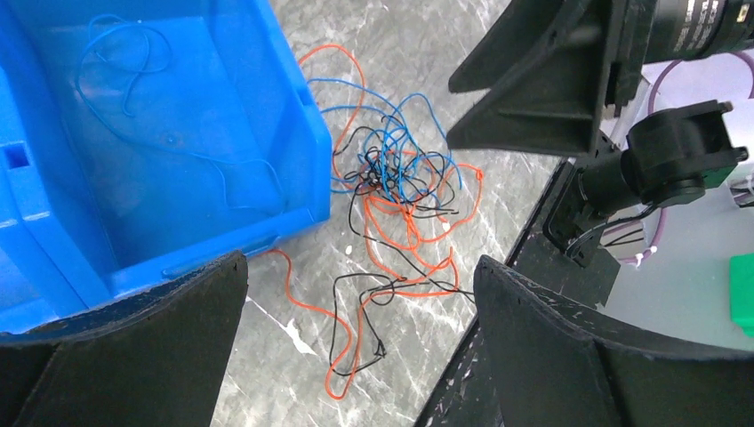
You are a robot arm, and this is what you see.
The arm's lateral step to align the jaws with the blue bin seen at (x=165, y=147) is 16 centimetres left.
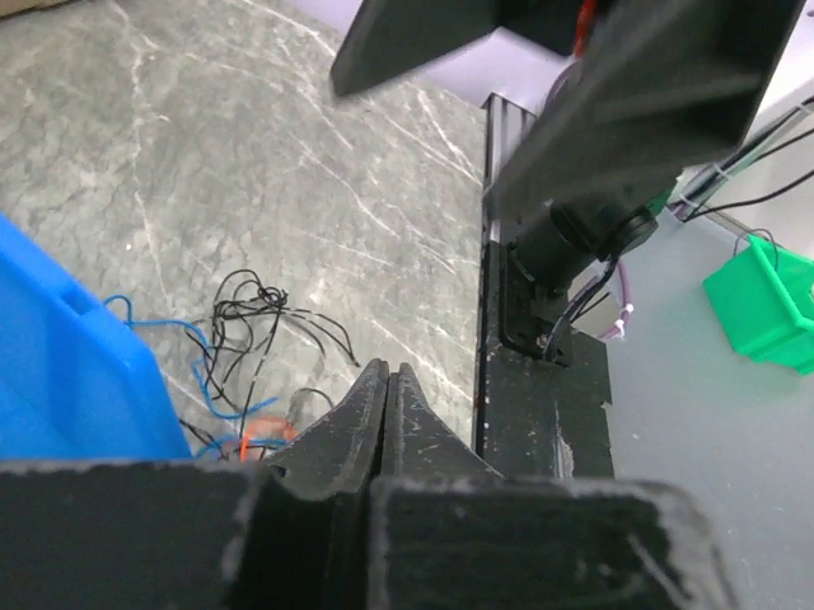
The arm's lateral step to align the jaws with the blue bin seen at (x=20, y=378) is 18 centimetres left.
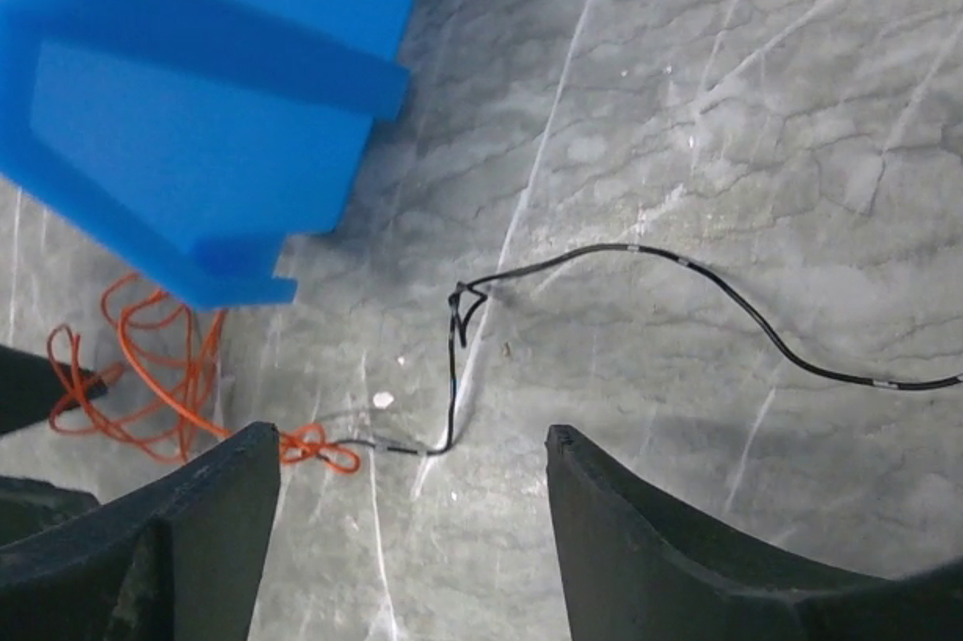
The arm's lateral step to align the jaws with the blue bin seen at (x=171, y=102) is 5 centimetres left.
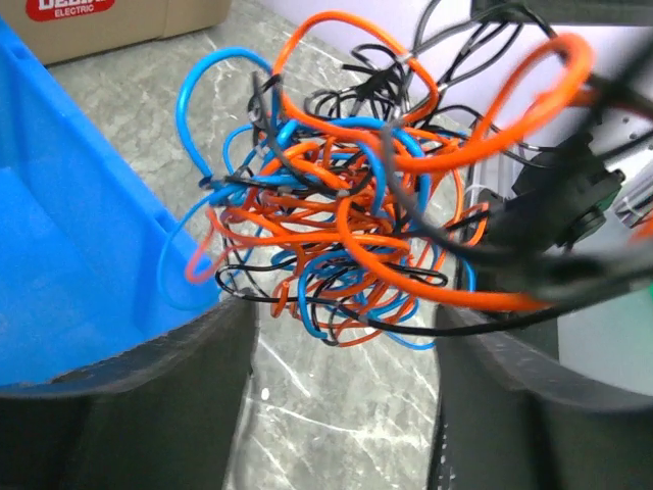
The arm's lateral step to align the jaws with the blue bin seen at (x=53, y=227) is 21 centimetres left.
